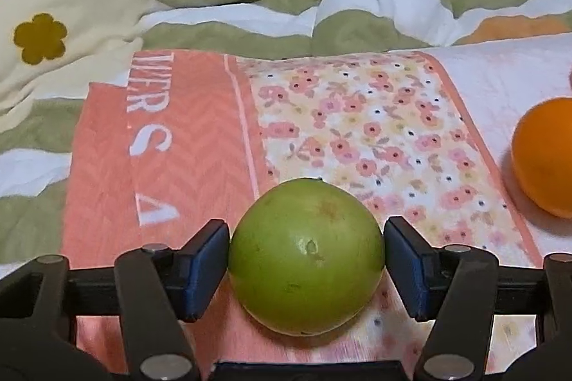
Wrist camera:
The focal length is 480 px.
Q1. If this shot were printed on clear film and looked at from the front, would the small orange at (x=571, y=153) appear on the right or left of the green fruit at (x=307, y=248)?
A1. right

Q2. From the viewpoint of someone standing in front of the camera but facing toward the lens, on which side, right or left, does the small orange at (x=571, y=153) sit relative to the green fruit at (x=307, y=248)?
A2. left

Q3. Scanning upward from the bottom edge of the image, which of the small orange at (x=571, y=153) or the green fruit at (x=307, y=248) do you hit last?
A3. the small orange

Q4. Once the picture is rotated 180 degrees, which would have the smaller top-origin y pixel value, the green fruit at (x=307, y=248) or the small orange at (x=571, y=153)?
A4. the green fruit

